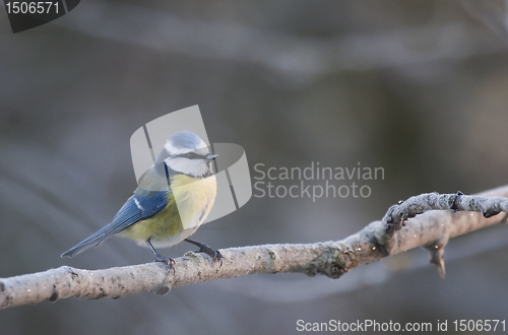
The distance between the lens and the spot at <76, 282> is 0.276 meters.
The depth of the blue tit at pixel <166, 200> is 0.368 meters.
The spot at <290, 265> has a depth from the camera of 0.377 meters.
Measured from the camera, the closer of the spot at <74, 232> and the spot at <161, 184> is the spot at <161, 184>.
